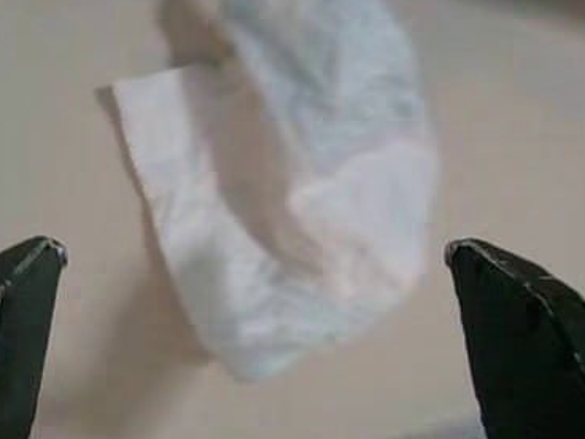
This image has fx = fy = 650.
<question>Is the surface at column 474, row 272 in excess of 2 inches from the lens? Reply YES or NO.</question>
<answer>YES.</answer>
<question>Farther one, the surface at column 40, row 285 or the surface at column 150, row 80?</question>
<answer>The surface at column 150, row 80.</answer>
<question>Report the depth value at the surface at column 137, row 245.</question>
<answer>8.1 inches.</answer>
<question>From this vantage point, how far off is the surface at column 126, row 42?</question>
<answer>8.5 inches.</answer>
